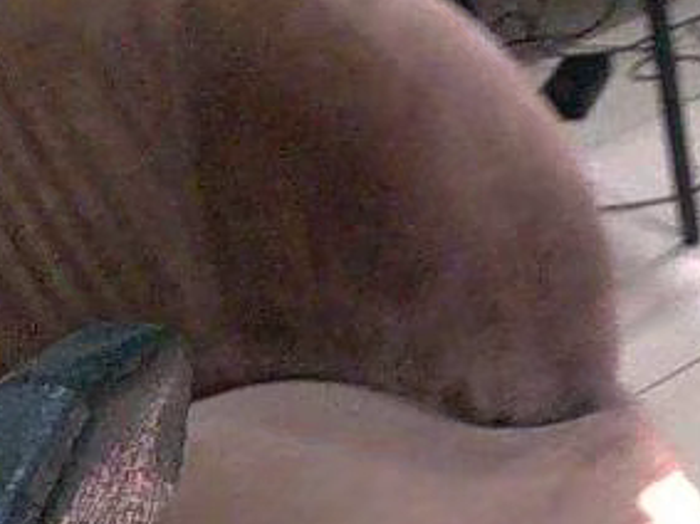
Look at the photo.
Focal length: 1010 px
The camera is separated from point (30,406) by 76 mm.
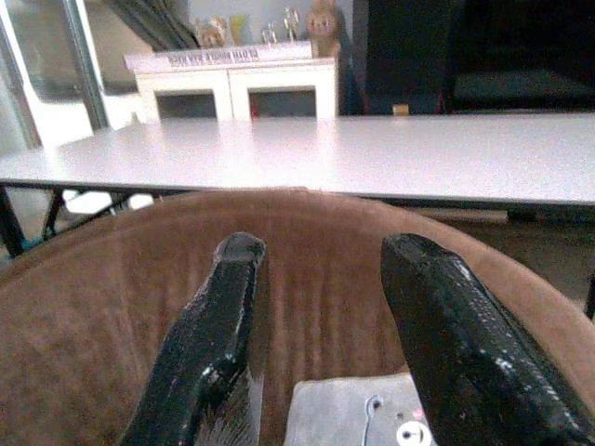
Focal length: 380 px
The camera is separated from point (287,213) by 516 mm.
